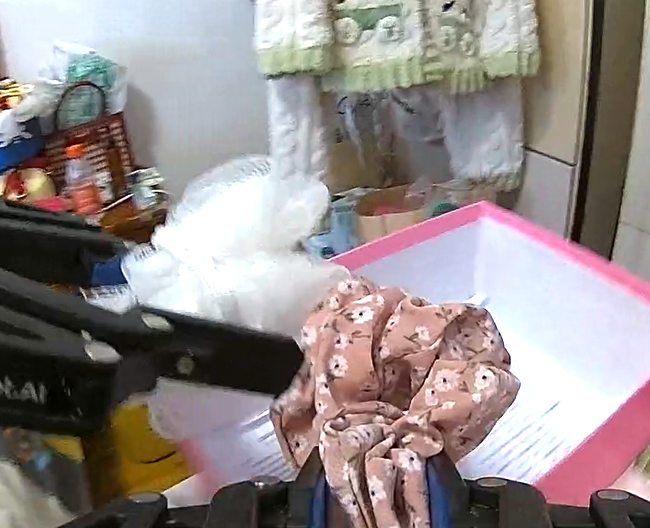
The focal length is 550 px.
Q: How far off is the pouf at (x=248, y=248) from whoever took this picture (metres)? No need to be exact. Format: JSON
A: {"value_m": 0.16}
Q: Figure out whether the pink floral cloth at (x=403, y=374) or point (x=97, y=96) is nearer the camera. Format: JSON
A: {"value": "pink floral cloth at (x=403, y=374)"}
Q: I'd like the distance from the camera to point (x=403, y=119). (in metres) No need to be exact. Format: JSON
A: {"value_m": 1.44}
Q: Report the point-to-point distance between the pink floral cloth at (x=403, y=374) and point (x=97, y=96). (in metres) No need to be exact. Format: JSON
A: {"value_m": 1.29}
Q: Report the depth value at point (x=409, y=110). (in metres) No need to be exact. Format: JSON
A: {"value_m": 1.38}
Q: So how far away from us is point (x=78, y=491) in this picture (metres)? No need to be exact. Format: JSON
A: {"value_m": 0.89}
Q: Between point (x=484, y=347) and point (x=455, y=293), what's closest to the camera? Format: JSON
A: {"value": "point (x=484, y=347)"}
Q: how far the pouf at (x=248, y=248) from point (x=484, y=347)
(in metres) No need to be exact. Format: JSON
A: {"value_m": 0.07}
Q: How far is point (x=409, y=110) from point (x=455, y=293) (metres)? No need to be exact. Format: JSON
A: {"value_m": 1.03}
